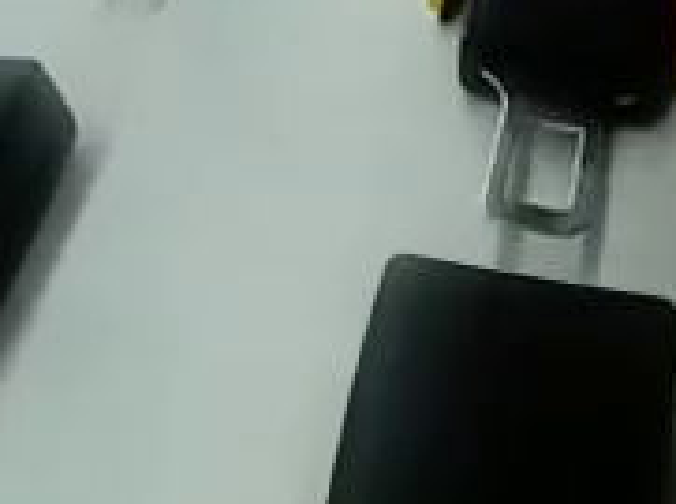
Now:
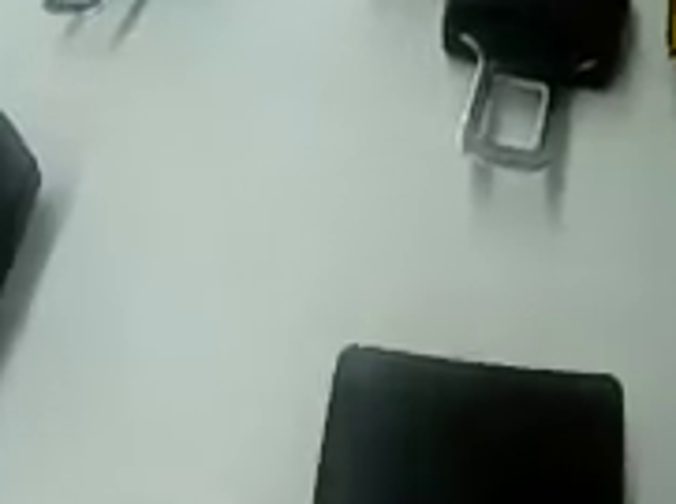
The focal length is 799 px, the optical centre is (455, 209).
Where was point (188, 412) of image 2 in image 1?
[213, 360]
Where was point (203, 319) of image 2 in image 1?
[233, 268]
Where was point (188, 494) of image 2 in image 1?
[208, 443]
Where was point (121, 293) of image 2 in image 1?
[152, 242]
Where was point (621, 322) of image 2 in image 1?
[667, 277]
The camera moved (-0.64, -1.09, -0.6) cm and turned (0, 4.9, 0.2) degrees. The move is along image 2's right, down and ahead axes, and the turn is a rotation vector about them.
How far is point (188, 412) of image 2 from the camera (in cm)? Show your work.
Same point in image 1: (213, 360)
Lens distortion: too large to triangulate
Estimated depth ~ 15.2 cm
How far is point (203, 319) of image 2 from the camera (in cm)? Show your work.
Same point in image 1: (233, 268)
Lens distortion: too large to triangulate
Estimated depth ~ 16.5 cm
